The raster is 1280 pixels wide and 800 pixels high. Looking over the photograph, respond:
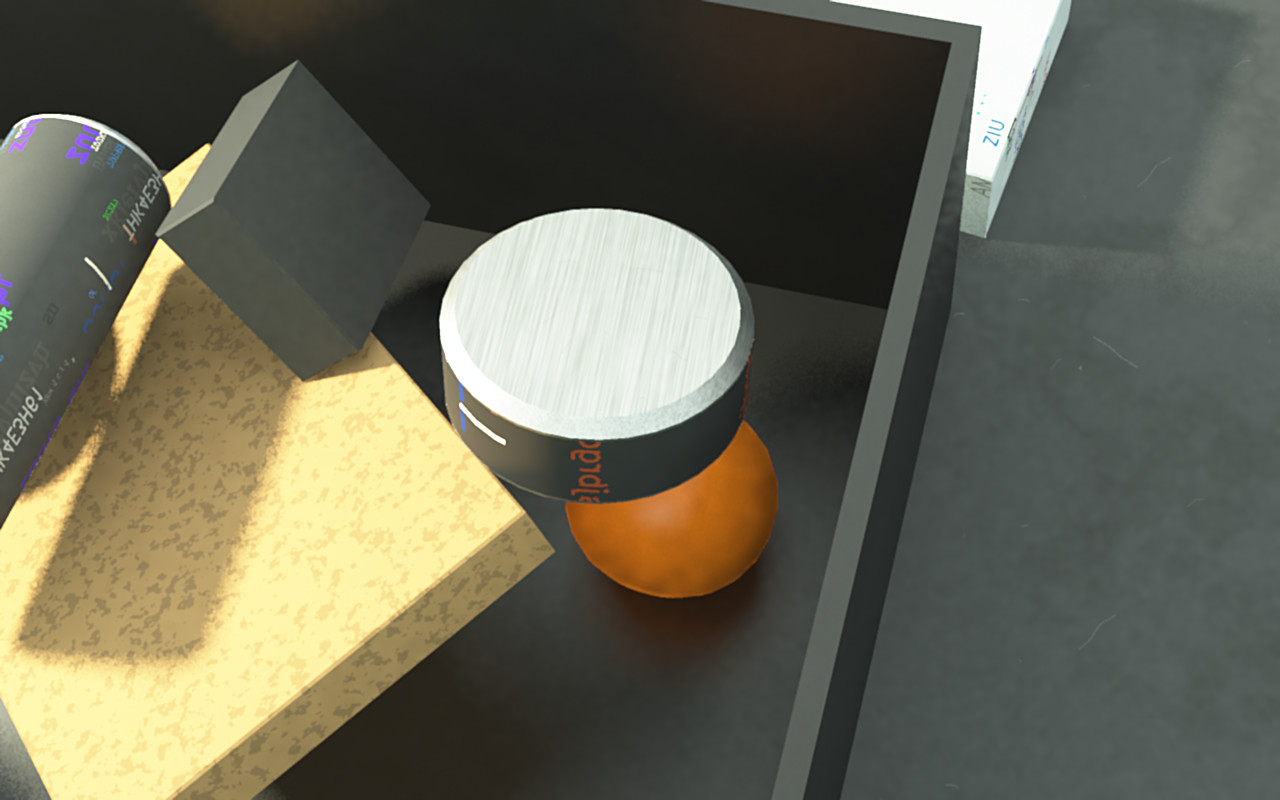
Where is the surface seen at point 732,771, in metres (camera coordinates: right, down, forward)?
(0.030, 0.119, 0.679)

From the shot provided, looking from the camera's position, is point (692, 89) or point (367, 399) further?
point (692, 89)

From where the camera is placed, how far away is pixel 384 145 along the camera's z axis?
0.730 metres

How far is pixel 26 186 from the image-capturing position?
0.605 m

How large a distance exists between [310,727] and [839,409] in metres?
0.244

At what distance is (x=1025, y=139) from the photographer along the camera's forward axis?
77.2 centimetres

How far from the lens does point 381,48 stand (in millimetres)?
673

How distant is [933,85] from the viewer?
2.007ft

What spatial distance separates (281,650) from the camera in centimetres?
56.3

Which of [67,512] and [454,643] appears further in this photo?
[454,643]

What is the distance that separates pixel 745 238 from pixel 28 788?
0.299 m

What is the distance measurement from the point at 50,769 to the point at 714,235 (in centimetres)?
28.8

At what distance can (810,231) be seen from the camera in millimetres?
708

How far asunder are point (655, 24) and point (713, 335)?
0.108 m

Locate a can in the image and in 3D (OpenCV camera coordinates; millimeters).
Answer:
[596, 355], at (-11, -12, 561)

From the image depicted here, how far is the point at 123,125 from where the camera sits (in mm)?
768

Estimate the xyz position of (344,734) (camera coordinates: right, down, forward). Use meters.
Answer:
(-0.097, 0.109, 0.694)

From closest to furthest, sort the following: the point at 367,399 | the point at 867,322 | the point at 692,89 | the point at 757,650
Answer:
the point at 367,399 → the point at 692,89 → the point at 757,650 → the point at 867,322
